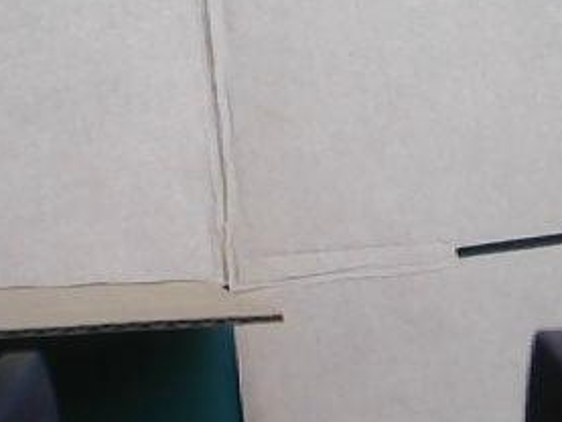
Range to the spot at pixel x=189, y=329? I need it in m. Leave out the unit. -> 0.256
Would the spot at pixel x=427, y=317 be farther from the viewpoint than the spot at pixel x=21, y=364? -> yes
What's the distance from my viewpoint to the spot at pixel x=143, y=299? I need it in m. Leave out the unit. -> 0.251
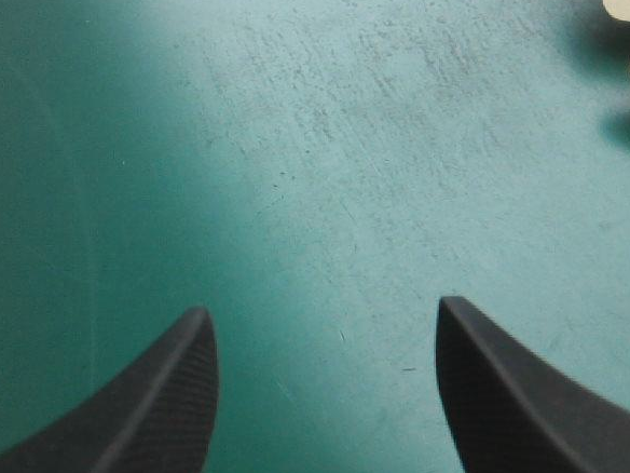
Range to the spot at pixel x=215, y=212? I need it in m. Leave out the unit. -> 0.442
Would the spot at pixel x=503, y=359 be farther from the viewpoint than the spot at pixel x=100, y=90? -> no
What's the distance from my viewpoint to the spot at pixel x=378, y=176? I need it in m. Leave out the unit. -> 0.435
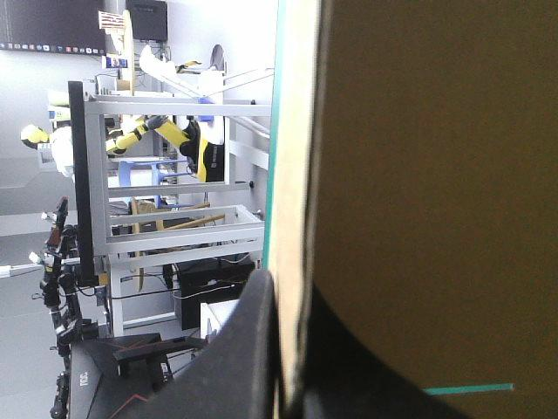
Range to the spot at pixel x=27, y=398? I need it in m. Leave out the unit. -> 2.941
Would the spot at pixel x=383, y=383 be farther from the viewpoint than the spot at pixel x=142, y=107? -> no
What's the distance from my viewpoint to the spot at pixel x=262, y=329? I need it in m. Leave out the unit. -> 0.086
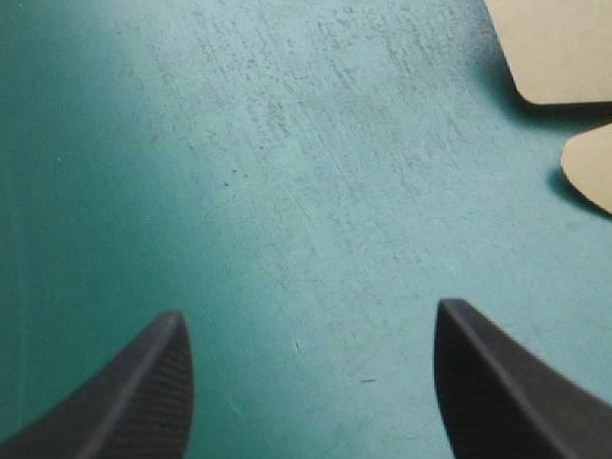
Range to the spot at pixel x=239, y=22? I need it in m. Leave out the unit. -> 0.513
What's the distance from my viewpoint to the spot at pixel x=258, y=149? I need it in m. Leave out the unit. -> 0.454
